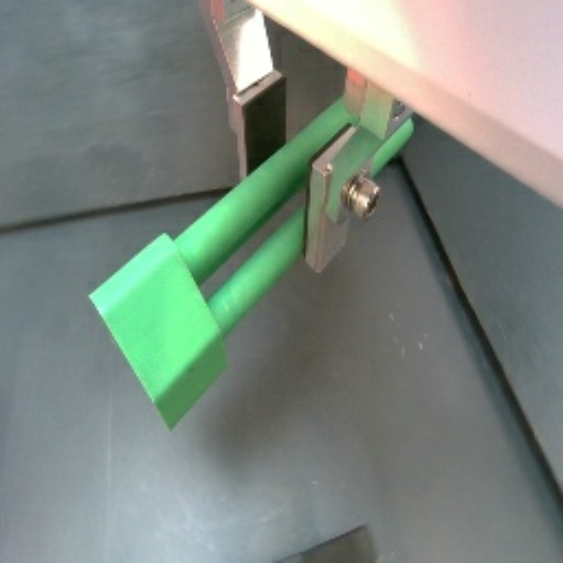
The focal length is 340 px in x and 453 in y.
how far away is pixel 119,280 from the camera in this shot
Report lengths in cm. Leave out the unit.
9.5
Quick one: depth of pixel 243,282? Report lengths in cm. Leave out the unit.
12.0
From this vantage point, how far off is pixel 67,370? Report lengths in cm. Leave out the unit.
22.3
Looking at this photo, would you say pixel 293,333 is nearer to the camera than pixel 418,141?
Yes.
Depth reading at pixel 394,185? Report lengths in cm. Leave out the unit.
30.3
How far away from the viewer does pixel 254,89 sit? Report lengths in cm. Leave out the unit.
12.7
